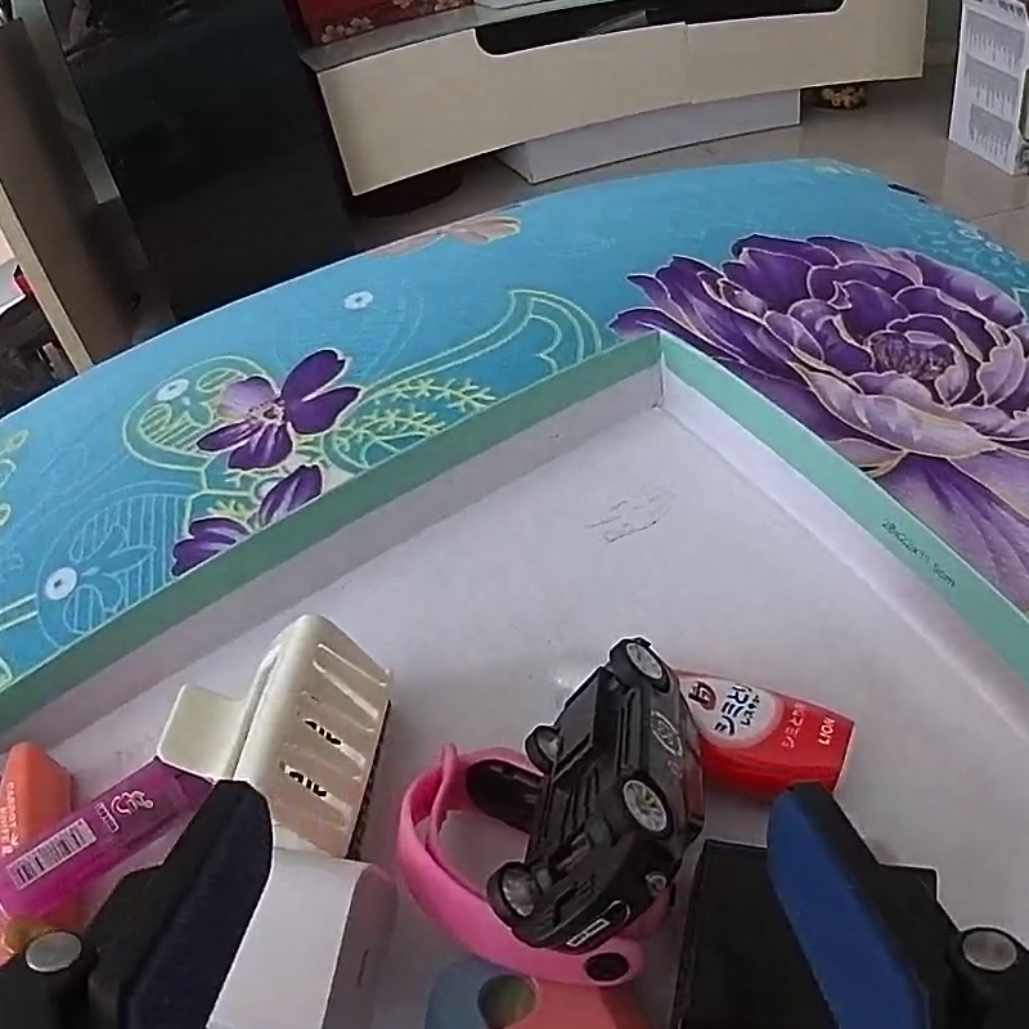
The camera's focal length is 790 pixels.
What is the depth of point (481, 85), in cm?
108.0
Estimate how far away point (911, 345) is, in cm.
26.7
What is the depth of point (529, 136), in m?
1.19
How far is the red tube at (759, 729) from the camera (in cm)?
18.3
